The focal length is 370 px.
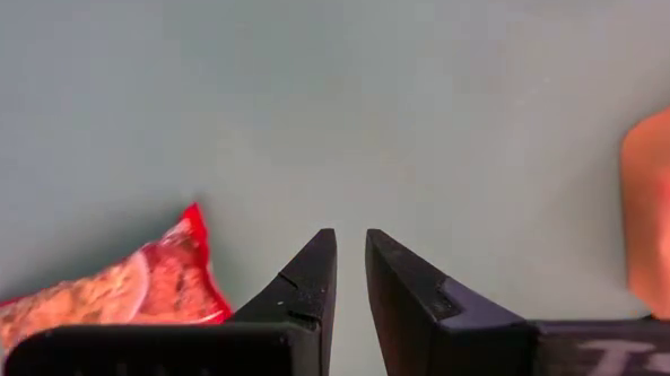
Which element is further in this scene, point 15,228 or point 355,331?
point 355,331

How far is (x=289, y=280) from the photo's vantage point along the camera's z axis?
73mm

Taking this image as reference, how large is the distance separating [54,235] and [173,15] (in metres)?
0.14

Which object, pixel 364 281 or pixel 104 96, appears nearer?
pixel 104 96

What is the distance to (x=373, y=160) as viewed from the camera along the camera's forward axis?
0.704 ft

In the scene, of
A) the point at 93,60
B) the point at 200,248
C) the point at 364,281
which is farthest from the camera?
the point at 364,281

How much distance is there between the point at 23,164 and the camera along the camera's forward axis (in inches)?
7.02

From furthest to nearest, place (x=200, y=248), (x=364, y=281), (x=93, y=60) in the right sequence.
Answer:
(x=364, y=281), (x=200, y=248), (x=93, y=60)

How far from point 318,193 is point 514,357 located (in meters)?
0.18

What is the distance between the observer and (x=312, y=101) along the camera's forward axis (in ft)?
0.64

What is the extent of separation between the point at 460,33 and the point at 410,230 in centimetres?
11.9

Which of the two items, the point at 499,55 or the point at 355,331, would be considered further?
the point at 355,331

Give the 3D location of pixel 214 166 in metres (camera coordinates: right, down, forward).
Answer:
(-0.066, -0.012, 0.198)

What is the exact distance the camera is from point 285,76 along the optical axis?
186 mm

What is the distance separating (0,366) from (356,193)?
9.79 inches

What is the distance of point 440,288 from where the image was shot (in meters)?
0.07

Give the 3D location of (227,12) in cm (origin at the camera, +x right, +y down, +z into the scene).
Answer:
(-5.0, -8.2, 16.9)

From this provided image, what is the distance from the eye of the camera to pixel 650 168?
226mm

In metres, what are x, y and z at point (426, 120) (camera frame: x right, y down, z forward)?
(0.052, -0.038, 0.211)

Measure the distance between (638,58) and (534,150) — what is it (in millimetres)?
76

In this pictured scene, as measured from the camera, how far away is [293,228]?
0.732 ft

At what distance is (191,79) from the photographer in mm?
178

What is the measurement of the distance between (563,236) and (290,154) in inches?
8.09
